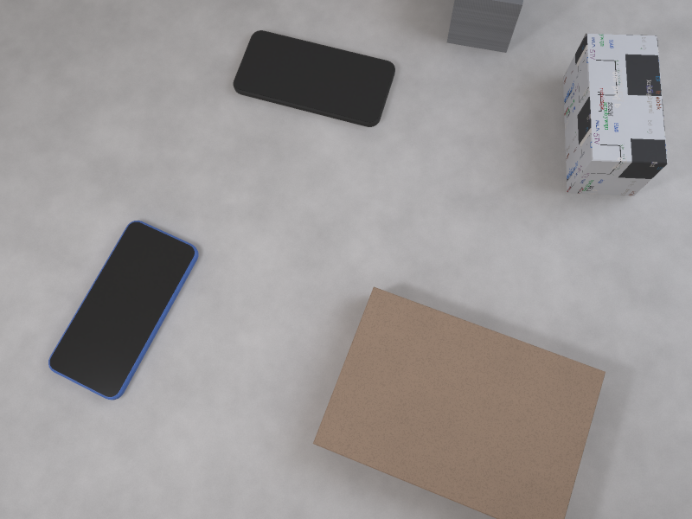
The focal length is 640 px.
camera depth of the box @ column 613, row 115: 54.9 cm.
the box @ column 613, row 115 to the phone @ column 315, row 78 dist: 28.2 cm.
depth reading for the phone @ column 315, row 78: 64.4 cm.
Euclidean pixel column 497, row 233–pixel column 207, row 159: 28.9 cm.
pixel column 454, row 494/pixel column 245, row 86 closer to camera: Pixel column 454, row 494.
spatial distance pixel column 573, row 141 to pixel column 454, row 494: 33.2 cm.
